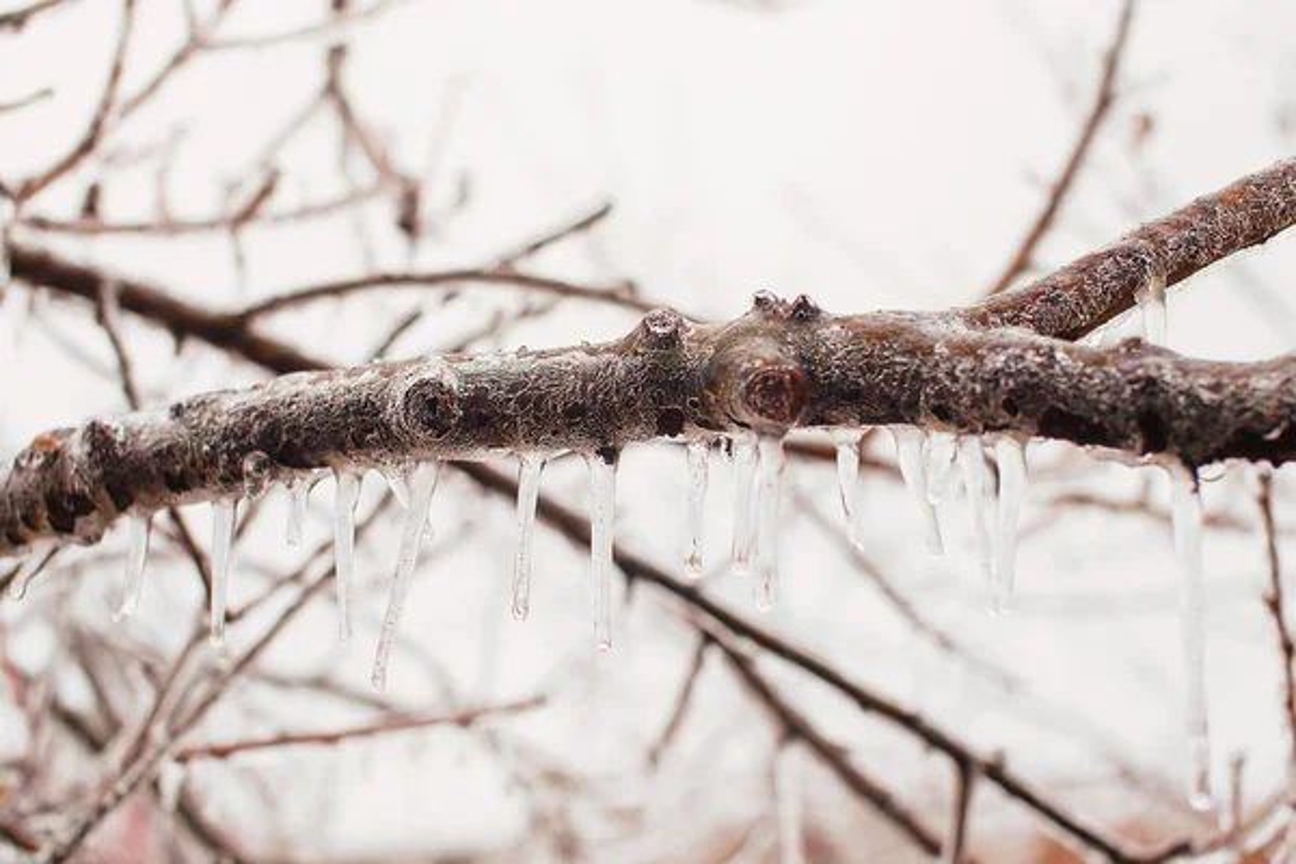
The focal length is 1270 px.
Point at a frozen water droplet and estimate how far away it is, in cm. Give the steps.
Pixel: (1191, 629)
Endpoints: (1178, 465), (1199, 806)
Apparent span = √((1199 - 1178)² + (806 - 465)²) = 342 px
Actual span ≈ 5.5 cm
Distance = focal length · actual span / apparent span = 1270 · 5.5 / 342 = 20.4 cm
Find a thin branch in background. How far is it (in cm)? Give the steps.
Pixel: (353, 731)
Endpoints: (176, 757), (543, 700)
Apparent span = √((543 - 176)² + (757 - 700)²) = 371 px
Actual span ≈ 10.9 cm
Distance = focal length · actual span / apparent span = 1270 · 10.9 / 371 = 37.3 cm
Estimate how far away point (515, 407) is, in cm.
23.8
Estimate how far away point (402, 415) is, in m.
0.244
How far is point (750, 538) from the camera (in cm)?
24.7
